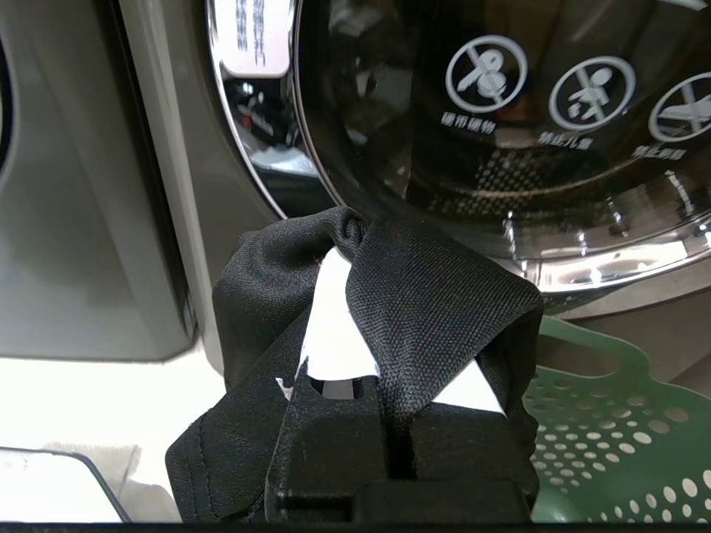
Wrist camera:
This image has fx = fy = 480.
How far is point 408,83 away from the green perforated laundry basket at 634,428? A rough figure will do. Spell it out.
four hundred sixty-eight millimetres

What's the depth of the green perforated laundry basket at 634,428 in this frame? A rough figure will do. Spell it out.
five hundred fifty-five millimetres

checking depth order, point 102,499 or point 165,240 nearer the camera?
point 102,499

